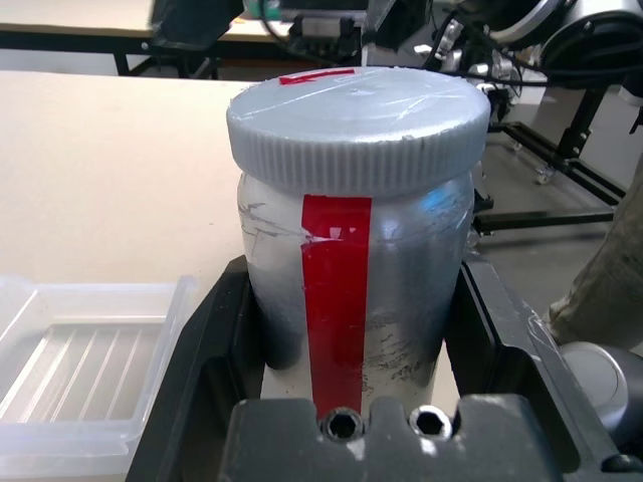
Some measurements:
Q1. How far from the spot at pixel <291, 352> is the spot at pixel <432, 162>? (Unit: inches)
A1. About 2.3 in

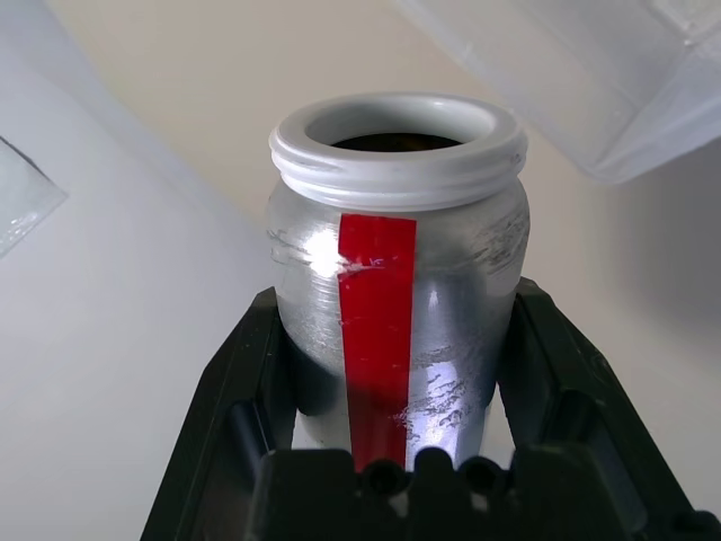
Q2. How far from the spot at pixel <479, 163> is the spot at pixel <290, 193>? (Unit: inches)
A2. About 1.3 in

